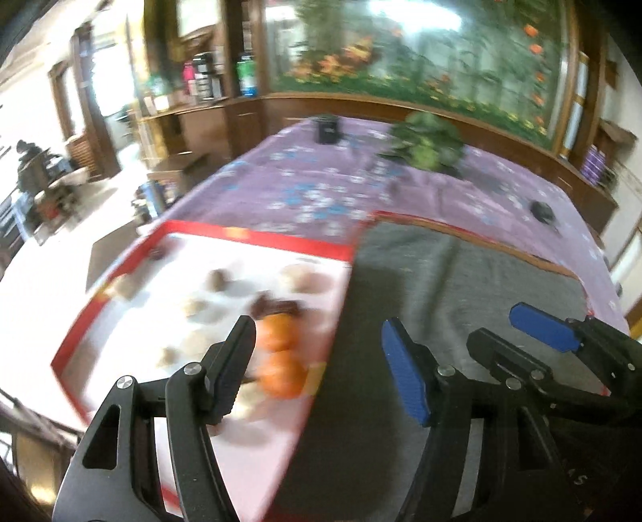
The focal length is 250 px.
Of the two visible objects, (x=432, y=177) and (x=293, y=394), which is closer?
(x=293, y=394)

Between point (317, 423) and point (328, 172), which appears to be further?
point (328, 172)

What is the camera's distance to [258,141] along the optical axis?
1399mm

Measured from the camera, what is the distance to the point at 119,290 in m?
0.207

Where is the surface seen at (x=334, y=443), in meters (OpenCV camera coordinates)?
(0.011, 0.128, 0.141)

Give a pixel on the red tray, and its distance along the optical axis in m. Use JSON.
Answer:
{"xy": [280, 239], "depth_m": 0.257}

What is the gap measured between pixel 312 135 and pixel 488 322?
53.8 centimetres

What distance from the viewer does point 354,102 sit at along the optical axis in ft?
3.570

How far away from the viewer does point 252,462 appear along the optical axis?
123 mm

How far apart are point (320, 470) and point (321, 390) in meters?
0.064

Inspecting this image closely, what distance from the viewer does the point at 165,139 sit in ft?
5.127

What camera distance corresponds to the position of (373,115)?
111.1cm

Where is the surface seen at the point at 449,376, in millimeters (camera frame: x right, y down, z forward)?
(45, 39, 69)

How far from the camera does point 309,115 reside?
122.1 cm

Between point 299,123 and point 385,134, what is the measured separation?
0.772 feet

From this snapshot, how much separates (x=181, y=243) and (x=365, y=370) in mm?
264

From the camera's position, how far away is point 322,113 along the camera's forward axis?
3.893 feet

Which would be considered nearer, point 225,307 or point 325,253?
point 225,307
